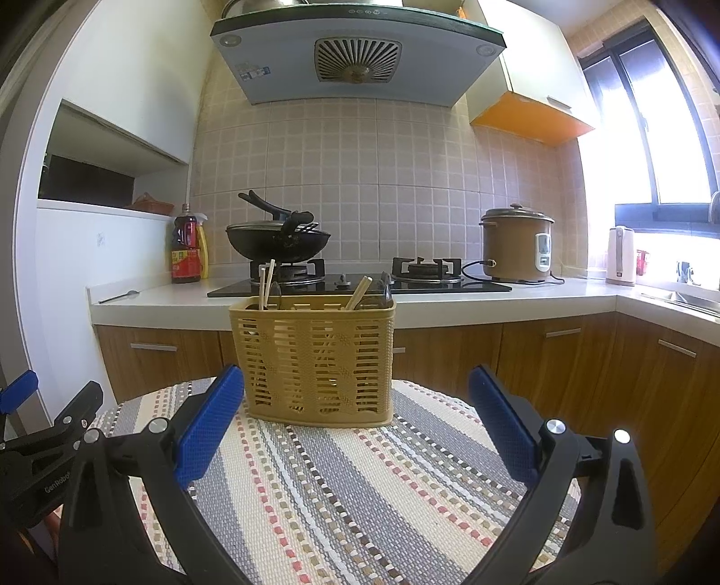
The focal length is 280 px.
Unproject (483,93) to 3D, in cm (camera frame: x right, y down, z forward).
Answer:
(51.9, -82.9, 84.5)

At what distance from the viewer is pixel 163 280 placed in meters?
0.825

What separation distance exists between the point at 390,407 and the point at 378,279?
1.757 ft

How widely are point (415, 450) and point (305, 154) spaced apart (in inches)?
42.14

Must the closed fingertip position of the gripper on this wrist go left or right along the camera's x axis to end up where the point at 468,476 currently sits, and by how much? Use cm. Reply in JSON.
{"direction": "right", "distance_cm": 10.4}

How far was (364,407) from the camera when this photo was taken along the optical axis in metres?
0.299

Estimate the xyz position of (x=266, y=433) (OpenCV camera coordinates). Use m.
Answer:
(-0.109, 0.166, 0.285)

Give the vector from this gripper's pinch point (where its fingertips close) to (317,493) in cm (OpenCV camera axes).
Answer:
(-3.8, 14.4, 7.1)

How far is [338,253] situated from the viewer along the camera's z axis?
1.070 m

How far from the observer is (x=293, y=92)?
0.912 m

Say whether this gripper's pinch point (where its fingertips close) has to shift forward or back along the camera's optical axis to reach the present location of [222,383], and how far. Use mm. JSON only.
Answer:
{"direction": "back", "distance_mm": 35}

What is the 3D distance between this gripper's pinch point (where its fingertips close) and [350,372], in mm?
166

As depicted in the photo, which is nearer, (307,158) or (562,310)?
(562,310)

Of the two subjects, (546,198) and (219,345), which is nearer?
(219,345)

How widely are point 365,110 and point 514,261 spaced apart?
83.5 centimetres

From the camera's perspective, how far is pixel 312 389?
11.59 inches

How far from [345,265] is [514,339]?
691 millimetres

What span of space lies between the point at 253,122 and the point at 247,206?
14.99 inches

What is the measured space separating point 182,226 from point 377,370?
900mm

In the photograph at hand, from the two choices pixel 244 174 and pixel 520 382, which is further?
pixel 244 174

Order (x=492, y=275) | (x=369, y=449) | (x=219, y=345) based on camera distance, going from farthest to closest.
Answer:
(x=492, y=275) > (x=219, y=345) > (x=369, y=449)

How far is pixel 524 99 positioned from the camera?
0.700 meters

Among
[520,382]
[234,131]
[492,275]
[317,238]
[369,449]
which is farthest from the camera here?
[234,131]

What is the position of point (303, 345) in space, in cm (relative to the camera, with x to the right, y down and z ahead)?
(-5.8, 5.5, 28.3)

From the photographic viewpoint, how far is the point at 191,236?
851mm

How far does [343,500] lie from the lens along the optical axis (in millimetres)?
193

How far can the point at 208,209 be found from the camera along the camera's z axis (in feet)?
3.278
